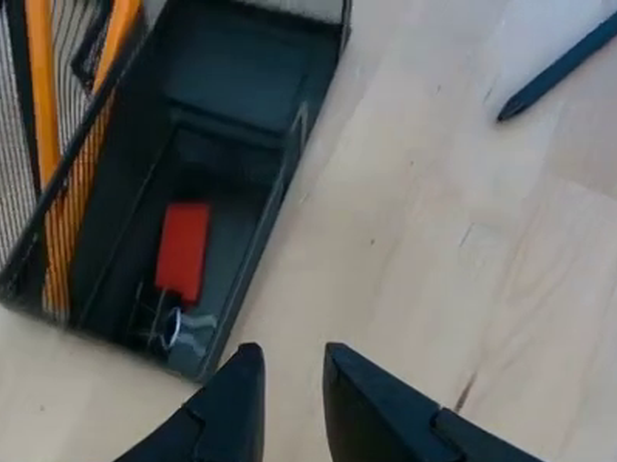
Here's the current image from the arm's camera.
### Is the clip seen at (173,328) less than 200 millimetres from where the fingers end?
Yep

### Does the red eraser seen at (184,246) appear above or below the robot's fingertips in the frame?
Above

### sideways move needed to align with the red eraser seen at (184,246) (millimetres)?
34 millimetres to the left

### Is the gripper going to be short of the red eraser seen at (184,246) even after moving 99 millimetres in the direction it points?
Yep

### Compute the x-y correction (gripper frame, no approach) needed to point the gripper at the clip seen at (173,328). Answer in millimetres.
37 millimetres to the left / 39 millimetres down

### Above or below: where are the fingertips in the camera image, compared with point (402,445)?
Above

